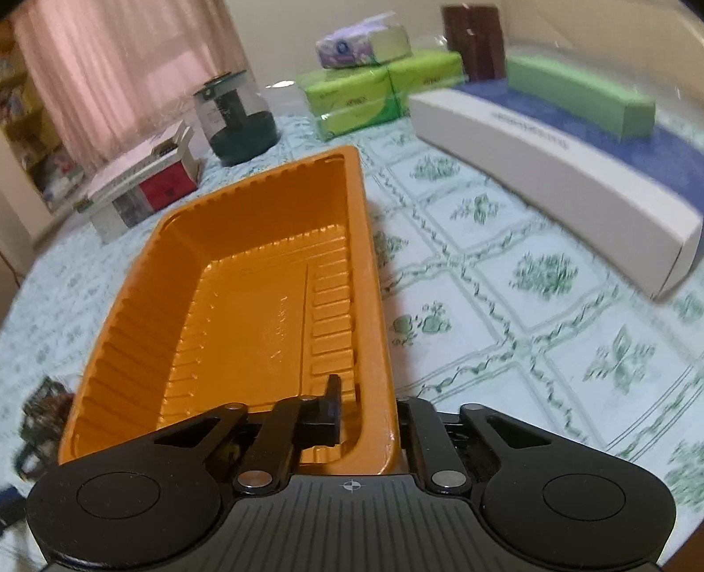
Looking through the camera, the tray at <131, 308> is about 19.5 cm away.
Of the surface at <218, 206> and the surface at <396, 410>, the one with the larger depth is the surface at <218, 206>.
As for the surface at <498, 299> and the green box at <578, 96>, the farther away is the green box at <578, 96>.
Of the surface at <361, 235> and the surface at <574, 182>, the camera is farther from the surface at <574, 182>.
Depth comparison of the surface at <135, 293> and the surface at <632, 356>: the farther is the surface at <135, 293>.
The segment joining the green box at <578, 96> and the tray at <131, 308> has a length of 45.0 cm.
